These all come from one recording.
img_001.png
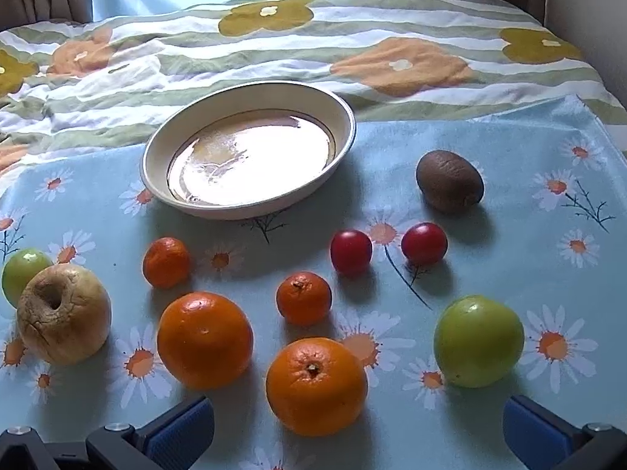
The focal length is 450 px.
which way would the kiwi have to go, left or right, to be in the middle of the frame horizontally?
Left.

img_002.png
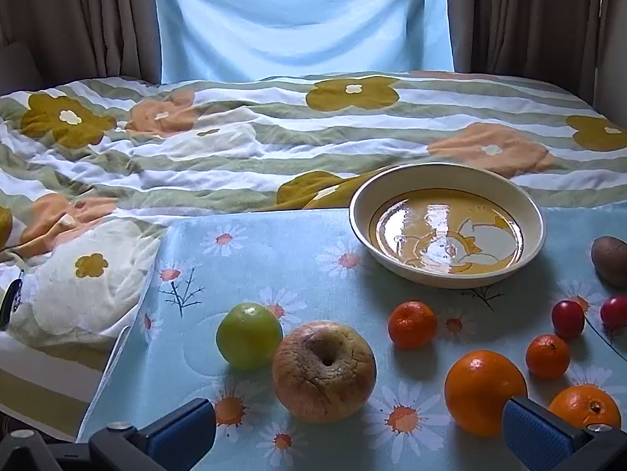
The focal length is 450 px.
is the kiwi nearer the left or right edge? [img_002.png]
Right.

